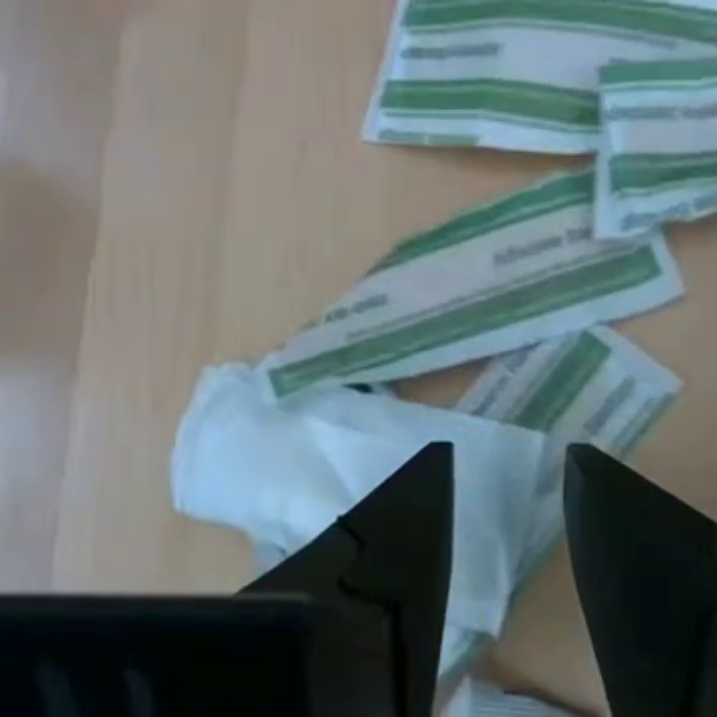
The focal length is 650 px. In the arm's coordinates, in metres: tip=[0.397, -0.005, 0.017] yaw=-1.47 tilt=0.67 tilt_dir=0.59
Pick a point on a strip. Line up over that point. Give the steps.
Strip: at (586, 389)
Spot straight below the gripper: (533, 481)
Offset right in the picture ≈ 0.011 m
Offset up in the picture ≈ 0.017 m
Picture right, in the arm's axes = (cos(yaw), sin(yaw)) = (cos(-1.47), sin(-1.47)) = (0.101, -0.995)
Picture up, in the arm's axes = (-sin(yaw), cos(yaw)) = (0.995, 0.101)
Move = offset right × picture right + offset up × picture up = 0.011 × (0.101, -0.995) + 0.017 × (0.995, 0.101) = (0.018, -0.009) m
Goal = tip + move = (0.397, -0.005) + (0.018, -0.009) = (0.415, -0.014) m
Length of the move = √(0.018² + (-0.009)²) = 0.02012 m
Lined up already (within 0.02 m)? 0.02012 ≥ 0.02, so no
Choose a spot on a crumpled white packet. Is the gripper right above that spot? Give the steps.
Crumpled white packet: at (289, 459)
Spot straight below the gripper: (533, 481)
Offset right in the picture ≈ -0.055 m
Offset up in the picture ≈ 0.006 m
Picture right, in the arm's axes = (cos(yaw), sin(yaw)) = (cos(-1.47), sin(-1.47)) = (0.101, -0.995)
Picture up, in the arm's axes = (-sin(yaw), cos(yaw)) = (0.995, 0.101)
Move = offset right × picture right + offset up × picture up = -0.055 × (0.101, -0.995) + 0.006 × (0.995, 0.101) = (0.000, 0.055) m
Goal = tip + move = (0.397, -0.005) + (0.000, 0.055) = (0.397, 0.050) m
Length of the move = √(0.000² + 0.055²) = 0.055 m
Lined up (within 0.02 m)? 0.055 ≥ 0.02, so no
